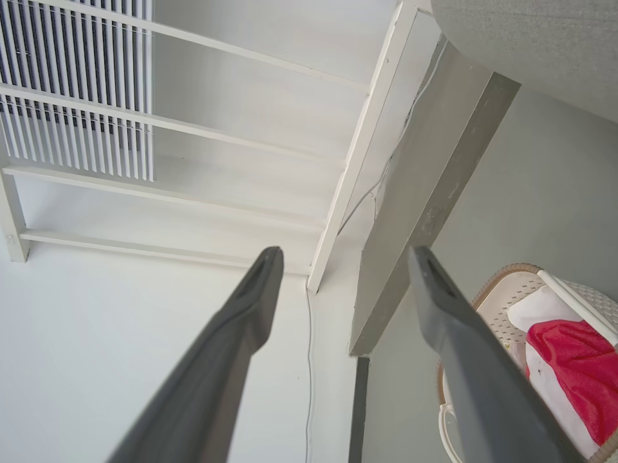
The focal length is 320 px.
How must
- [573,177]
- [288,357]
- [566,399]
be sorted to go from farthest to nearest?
[288,357]
[573,177]
[566,399]

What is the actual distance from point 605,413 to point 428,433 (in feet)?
1.635

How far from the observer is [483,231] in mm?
625

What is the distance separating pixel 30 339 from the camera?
2.859ft

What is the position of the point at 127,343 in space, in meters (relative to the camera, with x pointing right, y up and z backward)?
(-0.509, -0.317, -0.923)

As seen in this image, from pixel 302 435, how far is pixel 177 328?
51.4 cm

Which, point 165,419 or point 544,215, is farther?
point 544,215

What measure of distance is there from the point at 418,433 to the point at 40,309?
1.040m

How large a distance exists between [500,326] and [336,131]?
2.434 feet

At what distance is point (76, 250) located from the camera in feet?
3.046

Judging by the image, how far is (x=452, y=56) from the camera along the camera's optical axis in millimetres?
720

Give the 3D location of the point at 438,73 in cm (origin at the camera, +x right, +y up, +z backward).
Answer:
(33.3, 40.8, -77.6)

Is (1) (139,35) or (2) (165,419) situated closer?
(2) (165,419)

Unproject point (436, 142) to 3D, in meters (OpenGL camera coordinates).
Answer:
(0.308, 0.215, -0.728)

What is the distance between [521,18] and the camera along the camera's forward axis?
0.688 feet

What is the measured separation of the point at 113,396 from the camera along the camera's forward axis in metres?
0.896

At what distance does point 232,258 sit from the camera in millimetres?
974

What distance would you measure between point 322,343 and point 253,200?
1.716 feet

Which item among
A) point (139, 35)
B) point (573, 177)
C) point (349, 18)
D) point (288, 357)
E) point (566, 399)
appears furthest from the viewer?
point (288, 357)

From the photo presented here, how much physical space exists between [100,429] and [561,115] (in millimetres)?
1288

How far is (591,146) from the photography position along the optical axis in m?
0.420

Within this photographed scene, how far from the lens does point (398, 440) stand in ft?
2.689

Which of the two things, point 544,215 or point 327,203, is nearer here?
point 544,215
